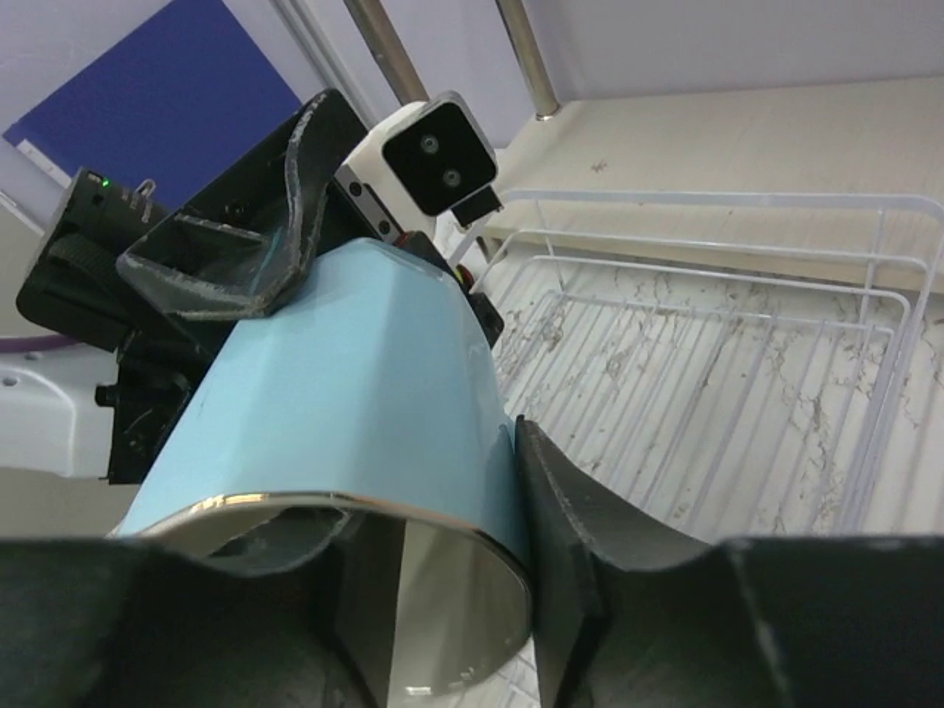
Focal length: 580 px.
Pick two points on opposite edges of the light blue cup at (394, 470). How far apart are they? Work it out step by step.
Physical size: about 7.9 cm
Edge pixels: (213, 363), (528, 550)
Apparent size = sqrt((528 - 213)^2 + (550 - 363)^2) = 366 px
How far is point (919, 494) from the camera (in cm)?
32.5
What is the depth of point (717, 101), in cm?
52.0
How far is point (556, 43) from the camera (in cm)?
59.0
